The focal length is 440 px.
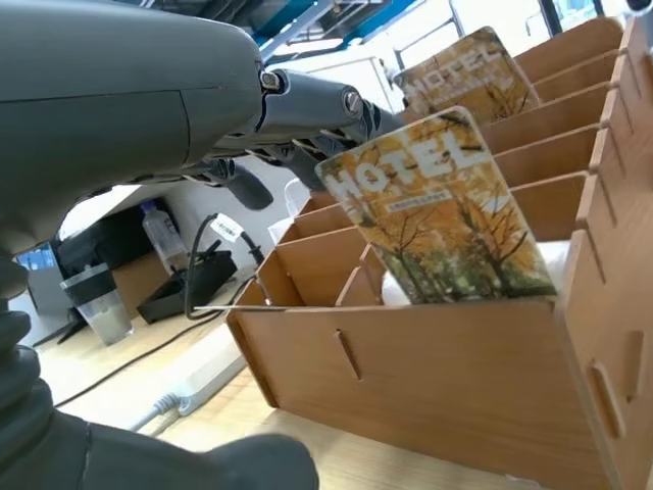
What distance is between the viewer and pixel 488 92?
0.204 metres

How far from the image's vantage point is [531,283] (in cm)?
12.7

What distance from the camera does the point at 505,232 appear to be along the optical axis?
0.401 ft

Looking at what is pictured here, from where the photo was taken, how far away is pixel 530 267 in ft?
0.406

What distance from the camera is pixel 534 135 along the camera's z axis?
0.204 metres

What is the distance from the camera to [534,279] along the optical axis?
0.410 feet

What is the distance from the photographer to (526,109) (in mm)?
203

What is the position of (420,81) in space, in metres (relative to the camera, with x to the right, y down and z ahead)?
(0.045, -0.079, 0.213)

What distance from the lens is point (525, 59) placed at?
9.19 inches

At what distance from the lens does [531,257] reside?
122mm
